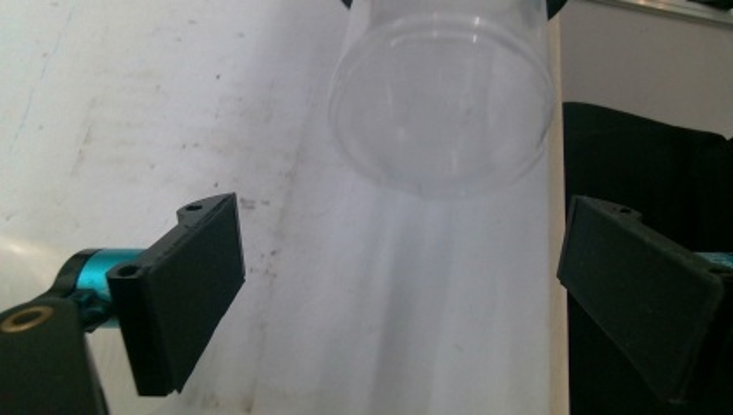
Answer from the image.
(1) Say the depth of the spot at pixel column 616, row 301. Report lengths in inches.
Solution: 3.3 in.
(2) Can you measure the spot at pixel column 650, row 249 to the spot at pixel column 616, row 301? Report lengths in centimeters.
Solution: About 1.5 cm apart.
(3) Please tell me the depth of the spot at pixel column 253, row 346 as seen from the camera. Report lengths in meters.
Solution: Somewhere near 0.179 m.
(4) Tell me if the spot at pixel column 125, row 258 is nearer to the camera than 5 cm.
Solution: No
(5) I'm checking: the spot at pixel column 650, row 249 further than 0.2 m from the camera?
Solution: No
